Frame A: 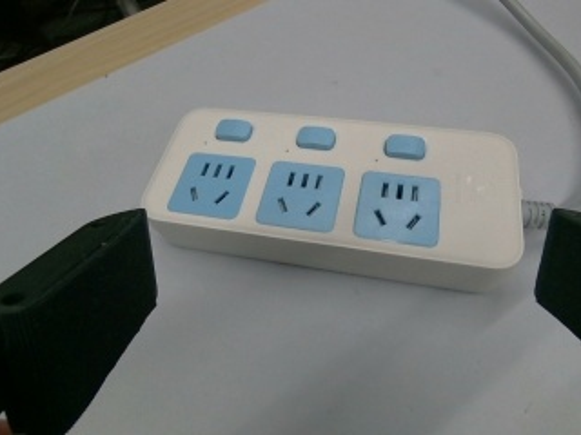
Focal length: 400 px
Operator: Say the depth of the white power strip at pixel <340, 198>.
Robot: It's 0.17 metres away.
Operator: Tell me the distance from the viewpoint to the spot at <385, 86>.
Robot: Depth: 0.24 metres.
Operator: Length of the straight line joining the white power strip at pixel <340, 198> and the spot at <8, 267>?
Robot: ~0.18 metres
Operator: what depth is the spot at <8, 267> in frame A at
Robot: That's 0.21 metres.
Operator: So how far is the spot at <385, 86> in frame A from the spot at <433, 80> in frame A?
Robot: Best guess: 0.03 metres.
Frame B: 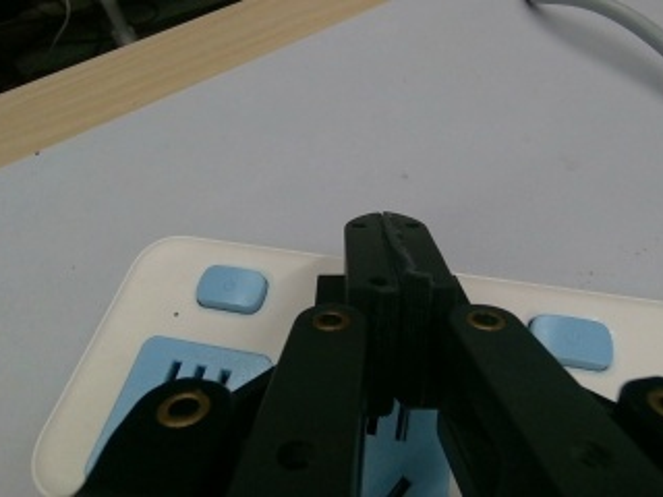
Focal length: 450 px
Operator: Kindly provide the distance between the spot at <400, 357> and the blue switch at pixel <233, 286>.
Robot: 0.05 metres or so.
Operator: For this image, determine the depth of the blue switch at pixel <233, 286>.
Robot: Roughly 0.12 metres.
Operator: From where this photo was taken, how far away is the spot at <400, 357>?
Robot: 0.08 metres, roughly.
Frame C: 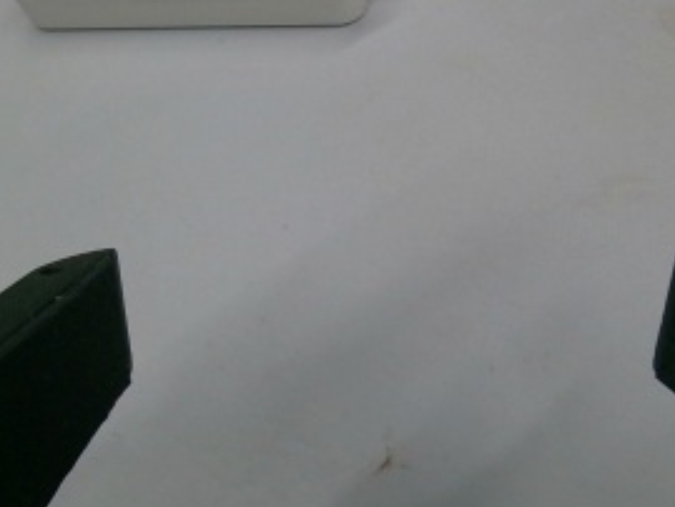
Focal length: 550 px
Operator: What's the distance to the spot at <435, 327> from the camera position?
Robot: It's roughly 0.16 metres from the lens.
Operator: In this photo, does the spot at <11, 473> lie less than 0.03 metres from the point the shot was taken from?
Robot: no
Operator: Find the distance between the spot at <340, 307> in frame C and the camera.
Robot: The spot at <340, 307> in frame C sits about 0.17 metres away.
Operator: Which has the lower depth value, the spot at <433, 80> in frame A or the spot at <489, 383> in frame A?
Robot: The closer one is the spot at <489, 383> in frame A.
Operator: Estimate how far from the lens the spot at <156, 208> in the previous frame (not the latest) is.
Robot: The camera is 0.18 metres from the spot at <156, 208> in the previous frame (not the latest).
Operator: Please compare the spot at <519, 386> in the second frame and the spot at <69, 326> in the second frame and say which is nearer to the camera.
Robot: The closer one is the spot at <519, 386> in the second frame.
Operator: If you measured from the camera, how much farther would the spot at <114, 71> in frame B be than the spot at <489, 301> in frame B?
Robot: That's about 0.16 metres.
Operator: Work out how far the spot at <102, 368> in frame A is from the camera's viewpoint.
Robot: 0.07 metres, roughly.
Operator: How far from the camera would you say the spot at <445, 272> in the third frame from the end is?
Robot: Looks like 0.16 metres.
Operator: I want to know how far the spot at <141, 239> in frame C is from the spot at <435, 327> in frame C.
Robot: My estimate is 0.11 metres.
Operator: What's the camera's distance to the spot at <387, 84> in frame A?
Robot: Its depth is about 0.25 metres.
